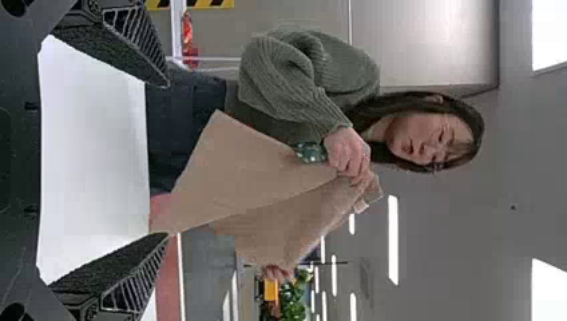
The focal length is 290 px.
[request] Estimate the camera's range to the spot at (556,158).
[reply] Somewhere near 1.68 m.
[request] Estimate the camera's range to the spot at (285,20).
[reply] Somewhere near 2.07 m.
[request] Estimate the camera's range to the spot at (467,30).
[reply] Somewhere near 2.07 m.
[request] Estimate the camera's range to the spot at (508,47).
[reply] Somewhere near 2.00 m.
